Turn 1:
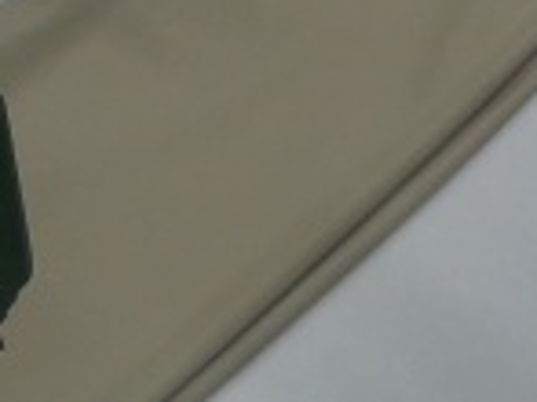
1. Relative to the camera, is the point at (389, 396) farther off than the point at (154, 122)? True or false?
false
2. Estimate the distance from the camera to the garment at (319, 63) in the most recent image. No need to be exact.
roughly 26 centimeters
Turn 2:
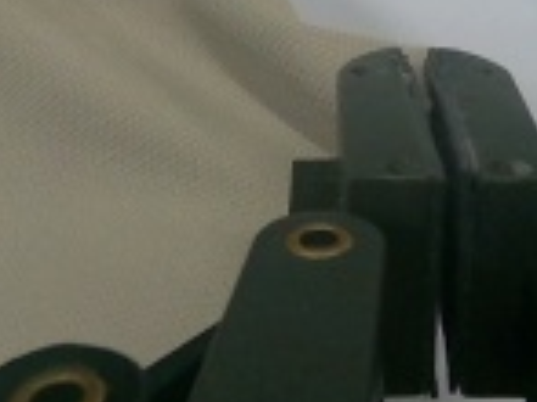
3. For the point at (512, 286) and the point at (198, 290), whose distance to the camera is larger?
the point at (198, 290)
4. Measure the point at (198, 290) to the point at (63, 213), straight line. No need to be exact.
roughly 3 centimeters
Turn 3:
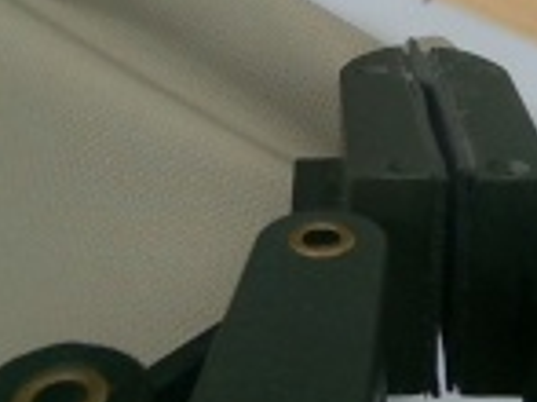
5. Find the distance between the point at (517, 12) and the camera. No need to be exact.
roughly 29 centimeters
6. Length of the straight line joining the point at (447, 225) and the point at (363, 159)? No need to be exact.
roughly 1 centimeter
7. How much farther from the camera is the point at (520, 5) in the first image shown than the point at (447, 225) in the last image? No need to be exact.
18 centimeters
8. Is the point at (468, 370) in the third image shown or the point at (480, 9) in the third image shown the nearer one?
the point at (468, 370) in the third image shown
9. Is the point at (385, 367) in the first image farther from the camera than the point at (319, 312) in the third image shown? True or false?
true
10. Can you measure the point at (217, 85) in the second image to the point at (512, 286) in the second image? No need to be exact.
roughly 8 centimeters
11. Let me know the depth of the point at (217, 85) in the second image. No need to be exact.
roughly 14 centimeters
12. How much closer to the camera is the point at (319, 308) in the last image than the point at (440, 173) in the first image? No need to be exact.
16 centimeters
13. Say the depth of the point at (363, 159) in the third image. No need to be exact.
roughly 8 centimeters
